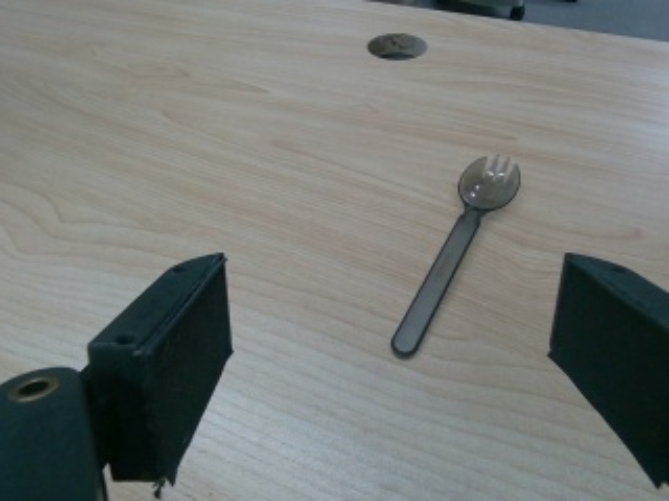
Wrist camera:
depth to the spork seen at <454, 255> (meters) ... 0.213
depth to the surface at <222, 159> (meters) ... 0.279
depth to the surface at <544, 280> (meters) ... 0.204
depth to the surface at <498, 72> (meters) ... 0.331
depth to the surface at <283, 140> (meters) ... 0.288
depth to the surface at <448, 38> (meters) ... 0.371
